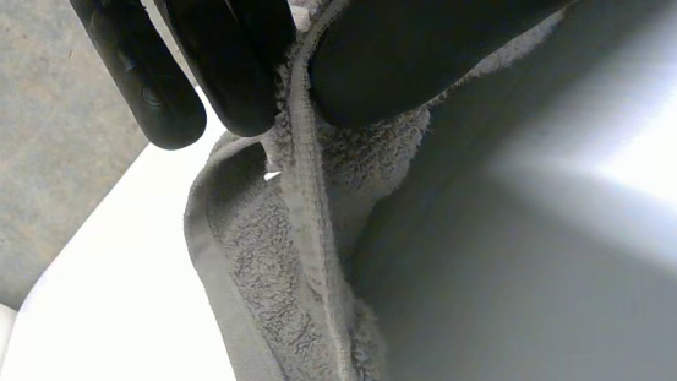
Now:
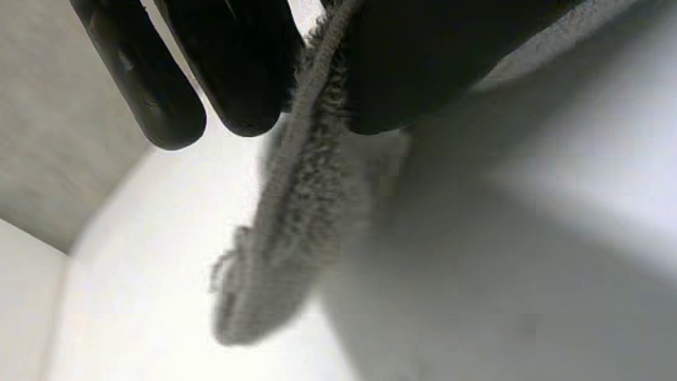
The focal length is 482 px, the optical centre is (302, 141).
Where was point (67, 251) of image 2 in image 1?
[18, 307]
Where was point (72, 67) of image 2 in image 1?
[20, 116]
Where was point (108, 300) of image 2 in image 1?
[51, 362]
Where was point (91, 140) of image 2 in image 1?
[41, 189]
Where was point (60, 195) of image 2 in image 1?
[8, 248]
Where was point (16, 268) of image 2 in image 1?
out of view
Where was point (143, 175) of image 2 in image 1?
[96, 224]
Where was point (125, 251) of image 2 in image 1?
[72, 307]
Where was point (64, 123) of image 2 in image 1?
[12, 173]
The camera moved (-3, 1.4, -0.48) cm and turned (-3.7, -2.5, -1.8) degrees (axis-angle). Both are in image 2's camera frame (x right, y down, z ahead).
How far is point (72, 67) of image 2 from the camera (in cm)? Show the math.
Match in image 1: (20, 116)
Lens distortion: small
Corrected for the turn = (20, 116) rotated by (3.7, 2.5, 1.8) degrees = (47, 77)
Disparity in x = 47 - 72 = -25 px
Pixels from centre = 47 - 302 = -255 px
Depth = (focal length * move right - pixels from centre * move ahead) / disparity = (482 * (-3) - (-255) * (-0.48)) / (-25) = (-1446 - 122.4) / (-25) = -1568.4 / (-25) = 62.7 cm
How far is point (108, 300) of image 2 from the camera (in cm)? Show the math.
Match in image 1: (51, 362)
Lens distortion: small
Corrected for the turn = (51, 362) rotated by (3.7, 2.5, 1.8) degrees = (77, 314)
Disparity in x = 77 - 108 = -31 px
Pixels from centre = 77 - 302 = -225 px
Depth = (focal length * move right - pixels from centre * move ahead) / disparity = (482 * (-3) - (-225) * (-0.48)) / (-31) = (-1446 - 108) / (-31) = -1554 / (-31) = 50.1 cm
